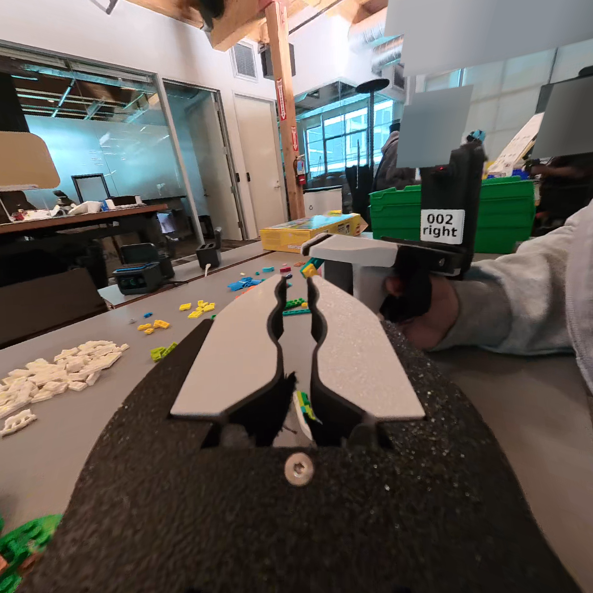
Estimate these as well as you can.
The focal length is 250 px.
* **point (148, 152) depth from viewpoint:** 137 inches.
* **point (106, 163) depth:** 122 inches.
* **depth margin point (59, 0) over point (321, 466):** 98 inches.
